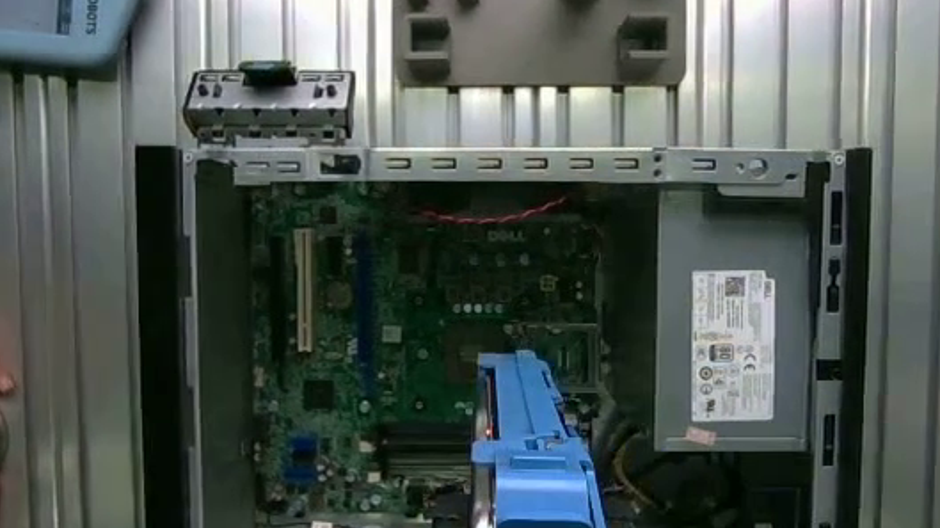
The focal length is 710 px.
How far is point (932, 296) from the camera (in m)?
0.517
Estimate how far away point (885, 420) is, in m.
0.522
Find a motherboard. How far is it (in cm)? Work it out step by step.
Location: (382, 283)
Opposite edges: (254, 349), (601, 349)
Span in pixels = 601 - 254 = 347 px
Physical span ~ 24.5 cm
Distance from the camera = focal length * physical span / span in pixels = 710 * 24.5 / 347 = 50.1 cm
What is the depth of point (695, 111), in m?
0.512
